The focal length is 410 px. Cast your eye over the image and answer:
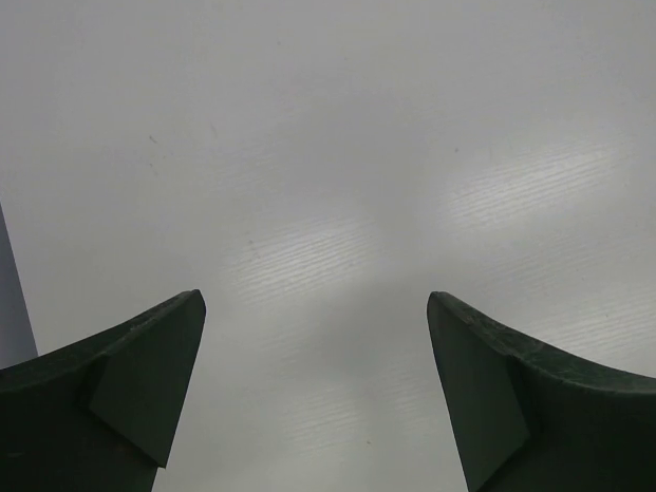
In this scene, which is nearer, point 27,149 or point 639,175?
point 639,175

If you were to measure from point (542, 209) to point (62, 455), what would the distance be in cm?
34.9

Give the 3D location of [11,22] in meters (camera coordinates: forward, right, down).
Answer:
(0.379, -0.288, -0.203)

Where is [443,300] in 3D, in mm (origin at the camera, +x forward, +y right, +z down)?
(131, 37, 17)

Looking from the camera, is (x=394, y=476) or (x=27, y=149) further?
(x=27, y=149)

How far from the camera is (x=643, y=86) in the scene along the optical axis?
336mm

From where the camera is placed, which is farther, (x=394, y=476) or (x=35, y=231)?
(x=35, y=231)

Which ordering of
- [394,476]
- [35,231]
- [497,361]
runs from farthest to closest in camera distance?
1. [35,231]
2. [394,476]
3. [497,361]

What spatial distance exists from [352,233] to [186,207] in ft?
0.472

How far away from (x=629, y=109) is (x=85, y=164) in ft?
1.519

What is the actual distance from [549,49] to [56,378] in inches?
15.92

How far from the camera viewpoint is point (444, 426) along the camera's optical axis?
1.067 ft

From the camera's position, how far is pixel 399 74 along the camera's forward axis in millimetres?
351

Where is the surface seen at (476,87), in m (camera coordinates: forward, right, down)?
(0.346, 0.125, -0.133)

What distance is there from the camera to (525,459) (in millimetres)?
76

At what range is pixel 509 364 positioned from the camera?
0.082m

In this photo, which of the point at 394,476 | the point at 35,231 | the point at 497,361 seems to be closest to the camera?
the point at 497,361

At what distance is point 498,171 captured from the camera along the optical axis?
13.33 inches

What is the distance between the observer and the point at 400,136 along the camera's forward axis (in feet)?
1.138

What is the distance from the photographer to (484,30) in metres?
0.349

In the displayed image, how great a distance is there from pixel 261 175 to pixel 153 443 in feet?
0.885

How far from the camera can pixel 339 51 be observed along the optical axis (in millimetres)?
357

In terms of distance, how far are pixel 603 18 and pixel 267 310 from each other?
1.214 feet
